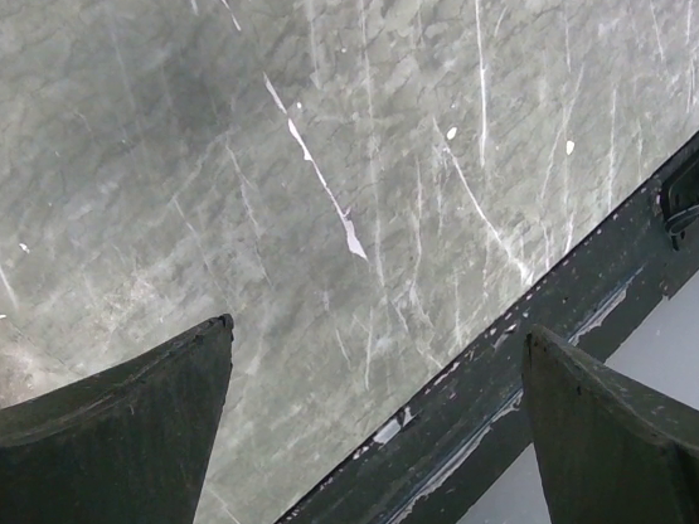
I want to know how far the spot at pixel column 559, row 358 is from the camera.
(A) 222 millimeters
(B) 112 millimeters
B
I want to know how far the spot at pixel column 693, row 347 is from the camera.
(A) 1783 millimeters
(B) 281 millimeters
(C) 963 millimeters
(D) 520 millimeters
D
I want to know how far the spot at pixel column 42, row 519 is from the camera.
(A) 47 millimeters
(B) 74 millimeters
B
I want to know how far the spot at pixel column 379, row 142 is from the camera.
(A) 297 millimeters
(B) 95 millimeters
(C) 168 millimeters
A
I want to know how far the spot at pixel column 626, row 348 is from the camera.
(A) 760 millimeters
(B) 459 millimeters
B
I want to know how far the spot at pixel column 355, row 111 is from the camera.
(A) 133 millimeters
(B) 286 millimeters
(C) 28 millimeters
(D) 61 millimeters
B
